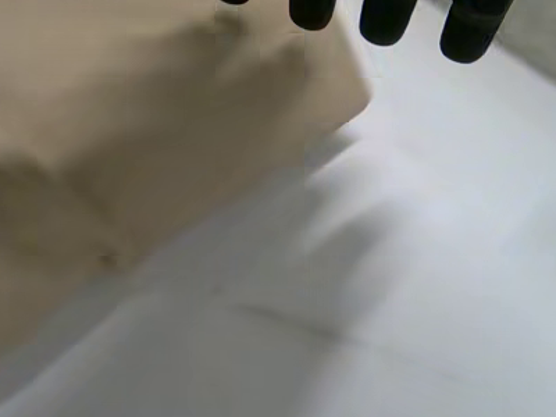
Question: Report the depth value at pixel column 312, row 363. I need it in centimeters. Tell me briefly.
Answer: The distance between the lens and pixel column 312, row 363 is 16.4 cm.

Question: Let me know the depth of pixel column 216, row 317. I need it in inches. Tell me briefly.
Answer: From the viewpoint of this photo, pixel column 216, row 317 is 6.3 in away.

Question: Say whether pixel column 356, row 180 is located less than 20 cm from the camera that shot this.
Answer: No

